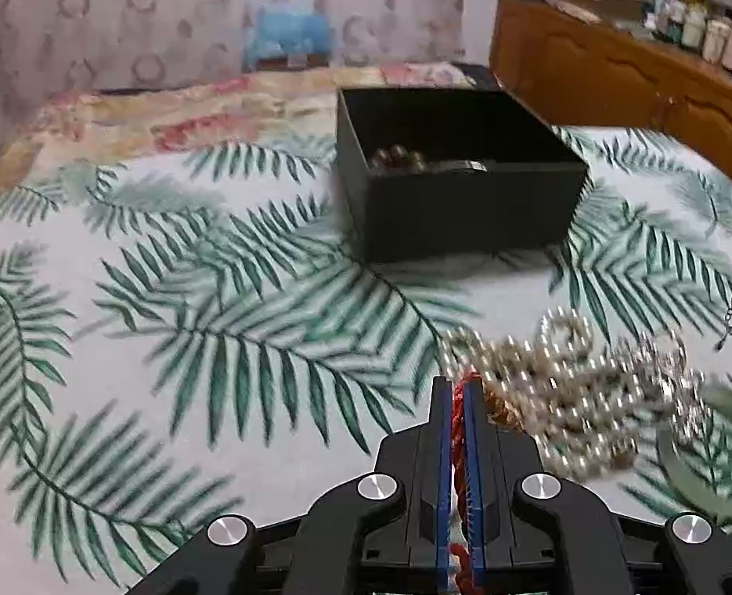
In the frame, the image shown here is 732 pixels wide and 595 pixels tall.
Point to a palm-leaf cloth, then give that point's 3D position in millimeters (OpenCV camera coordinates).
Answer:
[146, 335], at (-109, 19, 220)

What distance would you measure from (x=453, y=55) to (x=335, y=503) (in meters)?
2.305

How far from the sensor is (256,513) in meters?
0.161

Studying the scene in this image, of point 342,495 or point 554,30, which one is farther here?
point 554,30

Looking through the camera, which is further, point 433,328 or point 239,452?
point 433,328

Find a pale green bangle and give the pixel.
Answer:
[721,472]

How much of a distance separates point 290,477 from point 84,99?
1.421 m

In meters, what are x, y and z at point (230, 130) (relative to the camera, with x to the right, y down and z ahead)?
(-0.334, -0.386, 1.068)

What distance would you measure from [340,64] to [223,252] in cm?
197.6

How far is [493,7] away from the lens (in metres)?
1.944

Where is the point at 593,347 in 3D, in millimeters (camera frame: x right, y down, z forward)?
(112, 26, 220)

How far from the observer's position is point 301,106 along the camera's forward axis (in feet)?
3.883

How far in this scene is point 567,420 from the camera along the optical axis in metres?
0.184

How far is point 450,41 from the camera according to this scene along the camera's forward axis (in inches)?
78.21

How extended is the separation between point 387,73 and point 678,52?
1.012 metres

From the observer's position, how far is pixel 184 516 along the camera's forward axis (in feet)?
0.517

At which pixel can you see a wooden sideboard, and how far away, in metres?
[678, 108], 1.143 metres

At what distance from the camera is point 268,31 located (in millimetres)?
1779

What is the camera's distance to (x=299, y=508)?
16.3 cm

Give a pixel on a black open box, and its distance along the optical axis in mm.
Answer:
[459, 202], 241 mm

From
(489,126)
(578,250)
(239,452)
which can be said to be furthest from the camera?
(489,126)
